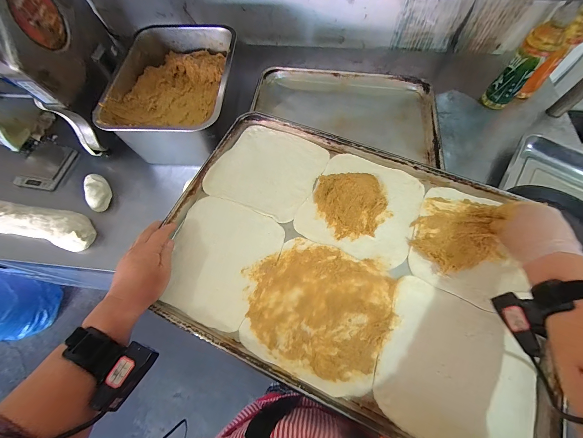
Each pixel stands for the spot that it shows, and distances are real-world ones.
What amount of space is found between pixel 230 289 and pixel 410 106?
1.843 ft

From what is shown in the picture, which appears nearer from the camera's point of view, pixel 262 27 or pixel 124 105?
pixel 124 105

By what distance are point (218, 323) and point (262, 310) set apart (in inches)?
2.69

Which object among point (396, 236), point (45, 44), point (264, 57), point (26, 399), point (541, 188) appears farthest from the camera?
point (264, 57)

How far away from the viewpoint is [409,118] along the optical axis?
565mm

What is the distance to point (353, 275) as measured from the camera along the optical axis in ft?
1.29

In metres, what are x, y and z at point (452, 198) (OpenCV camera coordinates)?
(0.288, -0.037, 0.449)

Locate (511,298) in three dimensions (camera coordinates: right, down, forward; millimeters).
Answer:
(280, 100, 319)

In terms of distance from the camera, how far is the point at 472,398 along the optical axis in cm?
32.9

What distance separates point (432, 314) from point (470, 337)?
54 mm

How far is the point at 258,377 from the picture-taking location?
1.23 meters

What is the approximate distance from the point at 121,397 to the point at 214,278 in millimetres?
175

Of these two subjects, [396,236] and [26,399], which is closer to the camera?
[26,399]

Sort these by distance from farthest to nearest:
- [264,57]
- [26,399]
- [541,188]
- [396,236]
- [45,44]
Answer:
[264,57] → [541,188] → [45,44] → [396,236] → [26,399]

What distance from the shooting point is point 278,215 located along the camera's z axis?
1.454 ft

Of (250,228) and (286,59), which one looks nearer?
(250,228)

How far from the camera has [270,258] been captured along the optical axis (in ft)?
1.35

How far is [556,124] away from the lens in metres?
0.68

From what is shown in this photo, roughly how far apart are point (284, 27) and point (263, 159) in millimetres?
605

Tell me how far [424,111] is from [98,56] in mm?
778

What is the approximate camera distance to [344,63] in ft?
2.59

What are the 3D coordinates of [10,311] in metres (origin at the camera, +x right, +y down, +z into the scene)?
(-1.162, 0.380, 1.036)

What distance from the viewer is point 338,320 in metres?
0.37
